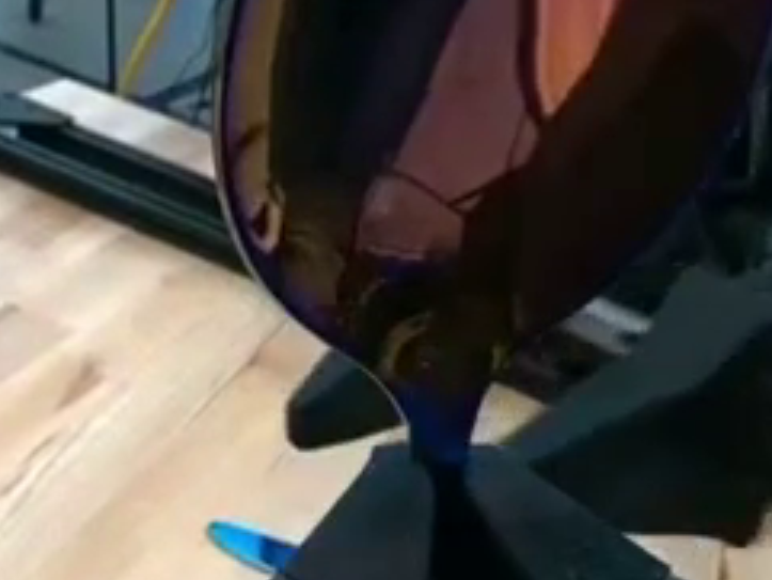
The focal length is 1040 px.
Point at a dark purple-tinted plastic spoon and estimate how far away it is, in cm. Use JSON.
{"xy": [514, 33], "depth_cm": 9.2}
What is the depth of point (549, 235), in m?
0.10
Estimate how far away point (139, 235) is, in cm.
68.1
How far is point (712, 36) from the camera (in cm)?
9.6
